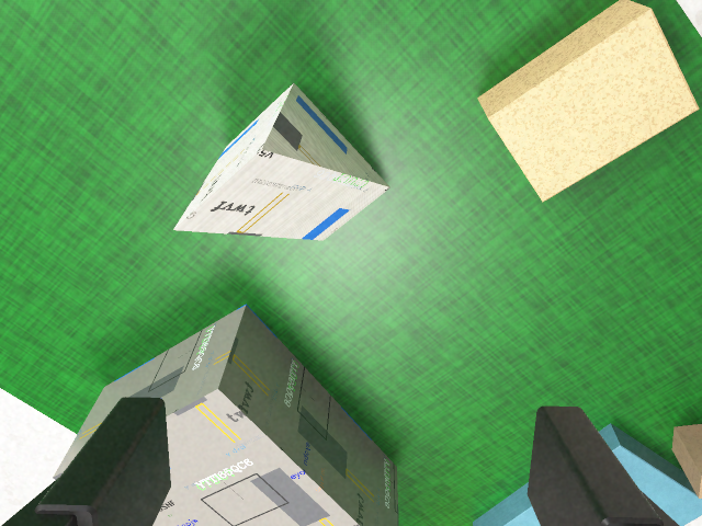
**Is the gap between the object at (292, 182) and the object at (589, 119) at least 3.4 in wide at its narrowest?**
No.

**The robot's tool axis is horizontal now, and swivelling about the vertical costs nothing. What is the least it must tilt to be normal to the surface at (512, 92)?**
About 0 degrees.

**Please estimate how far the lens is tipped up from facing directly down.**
About 31 degrees.

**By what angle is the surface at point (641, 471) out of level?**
About 0 degrees.

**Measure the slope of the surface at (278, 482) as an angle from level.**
About 0 degrees.

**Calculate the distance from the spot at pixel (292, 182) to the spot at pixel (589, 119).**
About 4.3 in.

